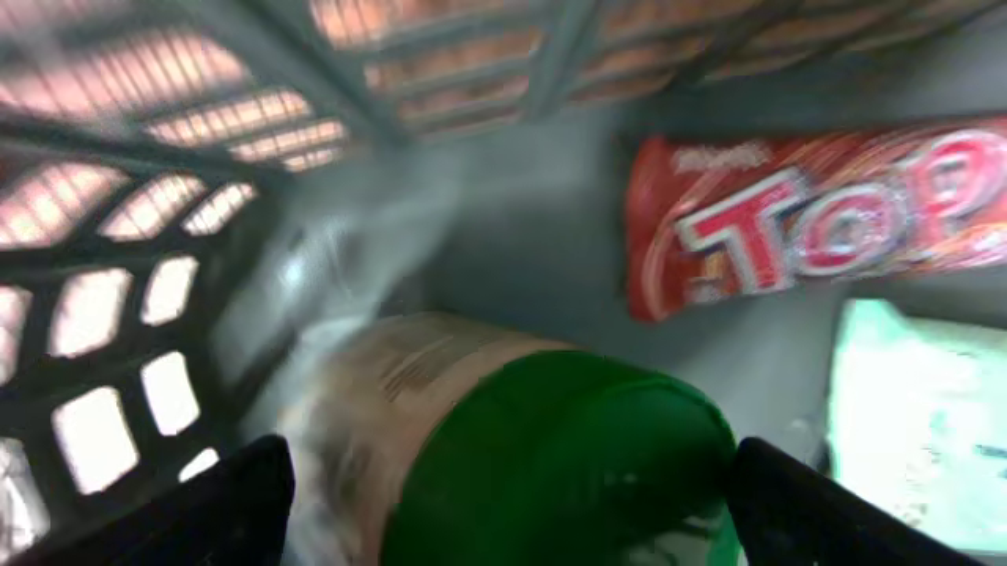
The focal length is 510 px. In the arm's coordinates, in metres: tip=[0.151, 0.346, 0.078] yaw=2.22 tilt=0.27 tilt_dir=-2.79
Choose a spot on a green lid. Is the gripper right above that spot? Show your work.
Green lid: at (582, 463)
Where the gripper would land: (502, 464)
Offset right in the image ≈ 0.011 m
Offset up in the image ≈ 0.011 m
Image right, in the arm's axes = (cos(yaw), sin(yaw)) = (cos(2.22), sin(2.22)) = (-0.605, 0.797)
Image up, in the arm's axes = (-sin(yaw), cos(yaw)) = (-0.797, -0.605)
Move = offset right * image right + offset up * image up = 0.011 * (-0.605, 0.797) + 0.011 * (-0.797, -0.605) = (-0.015, 0.002) m
New position = tip + move = (0.151, 0.346) + (-0.015, 0.002) = (0.136, 0.348) m
Distance to move = sqrt((-0.015)^2 + 0.002^2) = 0.015 m
Lined up (within 0.02 m)? 0.015 < 0.02, so yes
